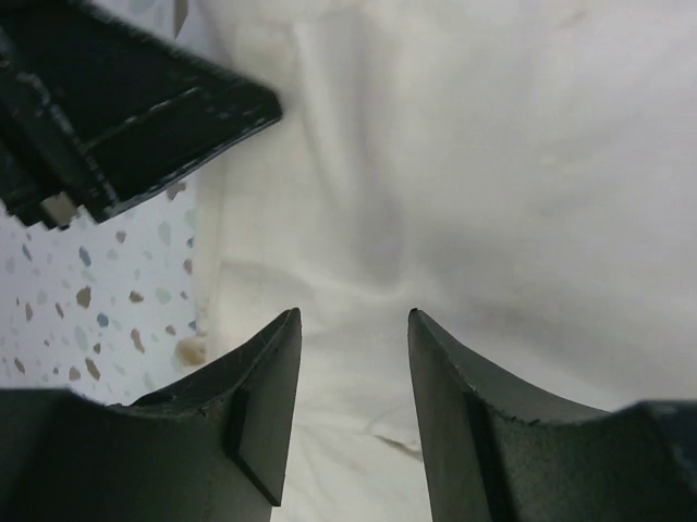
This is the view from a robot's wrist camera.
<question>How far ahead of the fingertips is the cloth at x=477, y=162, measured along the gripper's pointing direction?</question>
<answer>Approx. 2.4 inches.</answer>
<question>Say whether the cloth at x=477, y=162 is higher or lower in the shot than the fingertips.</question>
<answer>Higher.</answer>
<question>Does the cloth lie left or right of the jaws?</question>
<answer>Right.</answer>
